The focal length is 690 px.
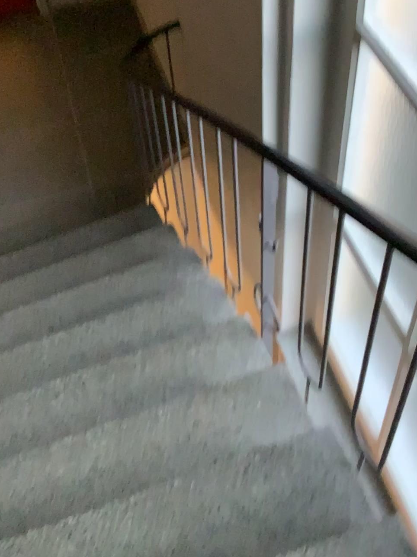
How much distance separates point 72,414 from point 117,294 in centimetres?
72

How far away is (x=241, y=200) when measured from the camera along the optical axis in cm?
348

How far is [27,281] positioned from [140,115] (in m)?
1.00

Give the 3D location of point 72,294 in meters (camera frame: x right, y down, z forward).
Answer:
(-0.57, 0.07, 2.88)

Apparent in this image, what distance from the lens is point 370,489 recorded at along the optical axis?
5.72ft

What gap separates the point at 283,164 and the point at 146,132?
129 cm

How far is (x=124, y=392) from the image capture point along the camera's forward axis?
2.34 meters

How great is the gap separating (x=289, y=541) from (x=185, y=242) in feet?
5.54

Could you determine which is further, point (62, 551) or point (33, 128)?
point (33, 128)

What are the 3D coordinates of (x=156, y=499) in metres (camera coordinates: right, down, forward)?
(-0.14, 0.60, 1.91)

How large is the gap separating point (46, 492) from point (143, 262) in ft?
4.20

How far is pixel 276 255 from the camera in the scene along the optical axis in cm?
305

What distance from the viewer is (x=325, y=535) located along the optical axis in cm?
172

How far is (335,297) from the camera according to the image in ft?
7.29

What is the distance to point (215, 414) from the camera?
7.22 feet

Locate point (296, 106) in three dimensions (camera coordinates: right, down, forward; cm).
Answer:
(31, -61, 242)

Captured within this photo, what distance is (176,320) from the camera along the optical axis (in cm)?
267

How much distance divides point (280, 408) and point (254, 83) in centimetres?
126

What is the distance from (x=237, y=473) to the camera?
1938 millimetres
